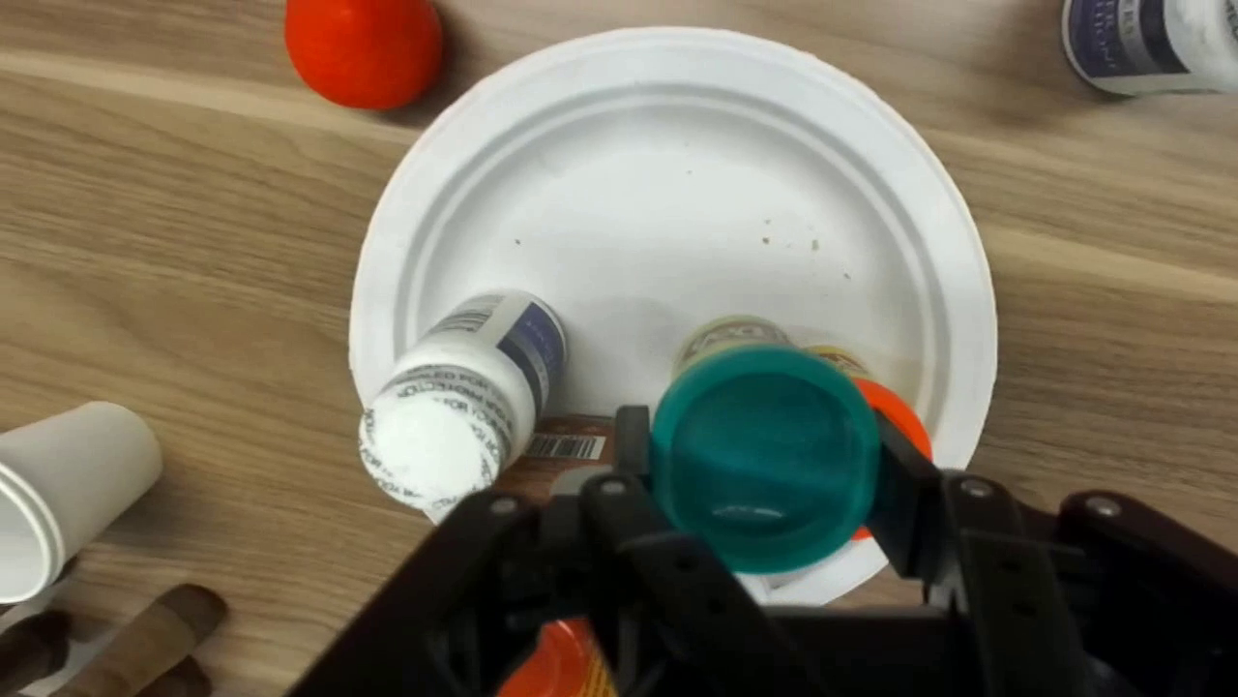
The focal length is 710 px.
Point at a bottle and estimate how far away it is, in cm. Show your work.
Pixel: (474, 387)
Endpoints: (413, 346), (523, 452)
Size in the image = √((523 − 413)² + (452 − 346)²) = 153 px
Actual size ≈ 4.4 cm
Depth = focal length × actual size / size in the image = 710 × 4.4 / 153 = 20.4 cm
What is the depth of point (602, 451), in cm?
24.2
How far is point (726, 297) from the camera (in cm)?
25.1
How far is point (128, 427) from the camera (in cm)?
30.0
